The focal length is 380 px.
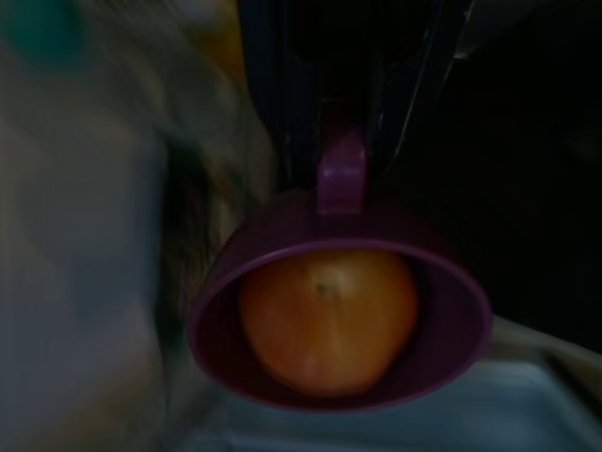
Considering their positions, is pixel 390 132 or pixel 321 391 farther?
pixel 321 391

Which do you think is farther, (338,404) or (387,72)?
(338,404)

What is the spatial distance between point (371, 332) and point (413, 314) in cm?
1.8

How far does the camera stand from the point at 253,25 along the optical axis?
0.062m

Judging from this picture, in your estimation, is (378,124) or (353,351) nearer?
(378,124)

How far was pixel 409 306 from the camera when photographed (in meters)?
0.120

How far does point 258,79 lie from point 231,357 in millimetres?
94

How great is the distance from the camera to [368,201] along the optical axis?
93mm

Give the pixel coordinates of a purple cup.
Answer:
(227,292)

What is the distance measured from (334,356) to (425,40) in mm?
87

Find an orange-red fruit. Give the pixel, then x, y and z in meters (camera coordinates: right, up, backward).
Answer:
(326, 315), at (0.008, -0.028, -0.112)

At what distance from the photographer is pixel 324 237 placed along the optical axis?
3.35 inches

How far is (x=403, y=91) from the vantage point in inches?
2.67

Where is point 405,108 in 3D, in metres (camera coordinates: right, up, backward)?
(0.019, 0.020, -0.069)

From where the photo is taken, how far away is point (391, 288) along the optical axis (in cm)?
11.4

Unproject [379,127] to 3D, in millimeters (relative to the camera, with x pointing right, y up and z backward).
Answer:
(15, 18, -72)

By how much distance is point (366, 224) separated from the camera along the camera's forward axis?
8.7cm

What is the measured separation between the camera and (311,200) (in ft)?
0.327

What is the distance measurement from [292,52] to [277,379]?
0.354ft
